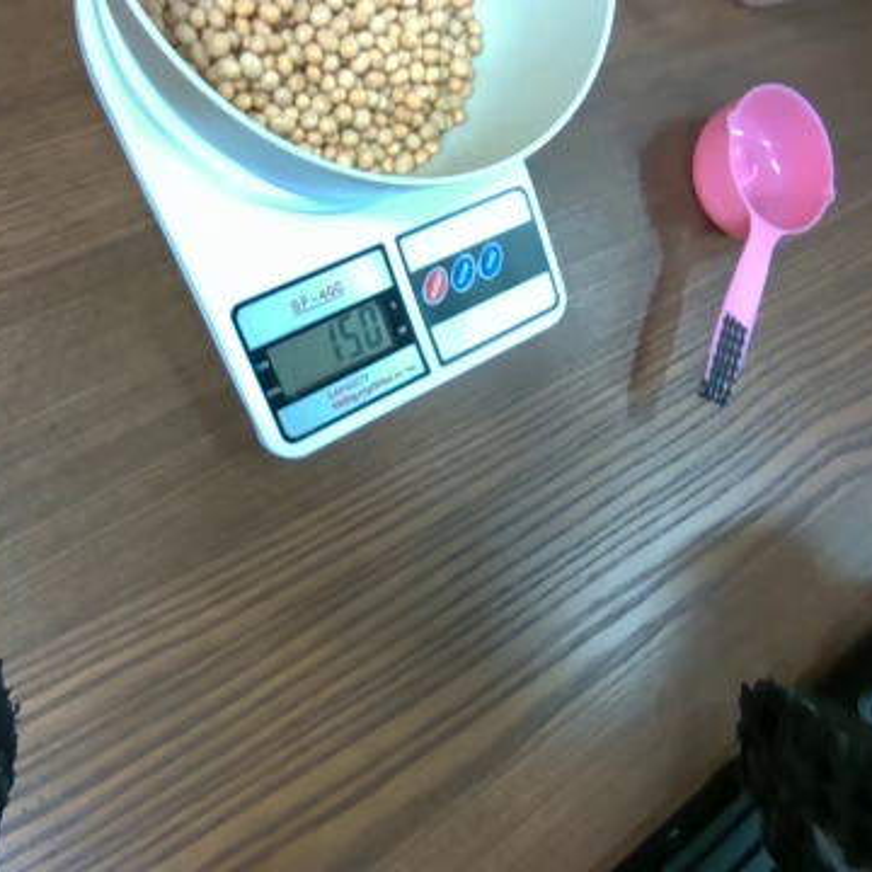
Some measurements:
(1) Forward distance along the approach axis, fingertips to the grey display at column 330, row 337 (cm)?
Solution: 21.4cm
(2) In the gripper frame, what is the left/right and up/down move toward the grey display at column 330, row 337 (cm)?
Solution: left by 2.5cm, then down by 2.5cm
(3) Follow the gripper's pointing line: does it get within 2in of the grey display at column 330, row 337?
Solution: yes
